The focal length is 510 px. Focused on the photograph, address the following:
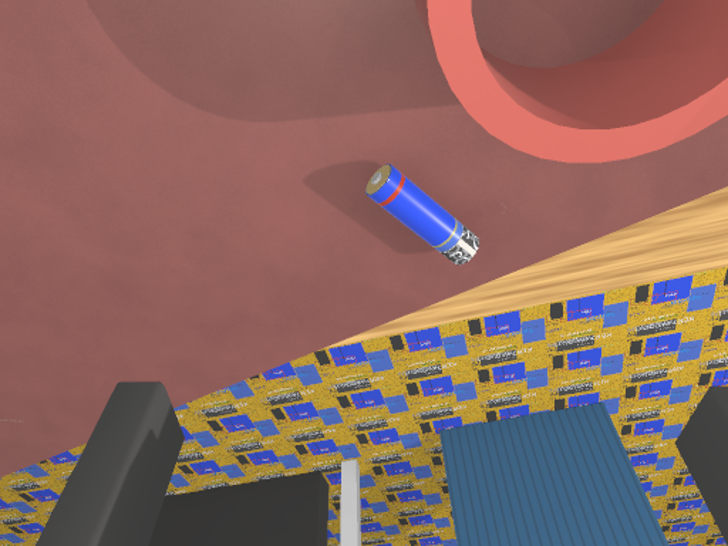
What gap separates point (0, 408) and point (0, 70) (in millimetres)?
200

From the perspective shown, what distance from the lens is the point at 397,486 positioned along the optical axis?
2.049 meters

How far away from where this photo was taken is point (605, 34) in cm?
16.5

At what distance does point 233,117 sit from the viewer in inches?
7.06

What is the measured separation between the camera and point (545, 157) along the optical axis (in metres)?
0.139

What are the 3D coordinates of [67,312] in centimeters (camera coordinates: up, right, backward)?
(-1.8, -13.7, -23.7)

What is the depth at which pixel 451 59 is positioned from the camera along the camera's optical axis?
0.122m

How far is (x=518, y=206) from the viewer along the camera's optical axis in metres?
0.207

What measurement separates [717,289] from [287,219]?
154.9 cm

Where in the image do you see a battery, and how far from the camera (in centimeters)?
(421, 215), 19.1 centimeters

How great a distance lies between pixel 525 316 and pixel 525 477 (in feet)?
1.762

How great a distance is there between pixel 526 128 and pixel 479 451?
1719mm

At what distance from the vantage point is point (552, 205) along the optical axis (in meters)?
0.207

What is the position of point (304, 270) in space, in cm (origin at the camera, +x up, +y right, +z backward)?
(0.1, -2.6, -22.5)

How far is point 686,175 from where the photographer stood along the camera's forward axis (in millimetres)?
200

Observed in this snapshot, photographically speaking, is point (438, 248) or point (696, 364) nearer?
point (438, 248)

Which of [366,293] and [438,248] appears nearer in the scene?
[438,248]

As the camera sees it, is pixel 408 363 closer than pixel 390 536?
Yes
